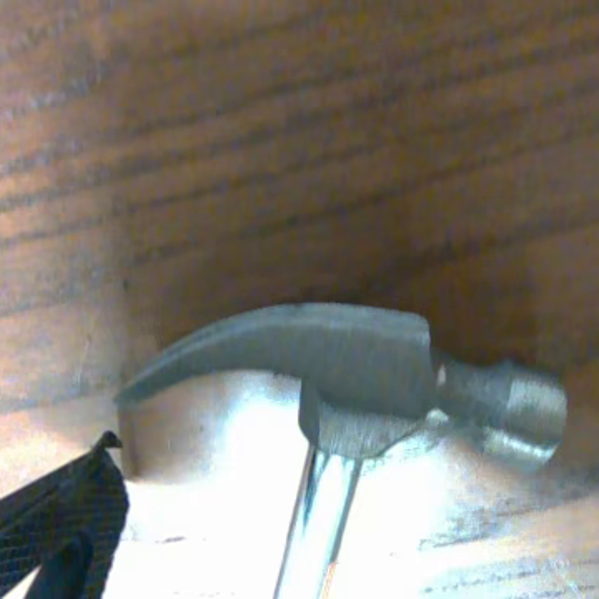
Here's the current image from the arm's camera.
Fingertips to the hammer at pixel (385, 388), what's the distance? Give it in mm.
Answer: roughly 24 millimeters
